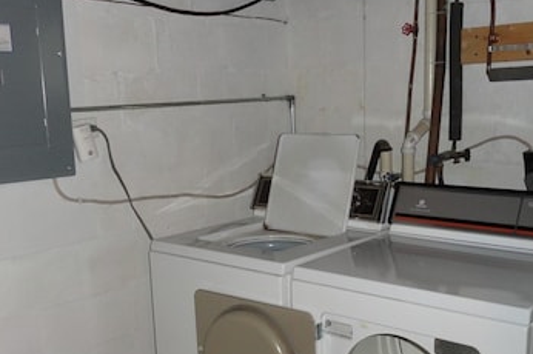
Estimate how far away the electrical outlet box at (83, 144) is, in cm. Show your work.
Edge pixels: (82, 122), (87, 160)
Real size ≈ 12.9 cm
Size in the image = √((87 − 82)² + (160 − 122)²) = 38 px
Focal length ≈ 640 px
Distance = focal length × real size ÷ size in the image = 640 × 12.9 ÷ 38 = 217.3 cm
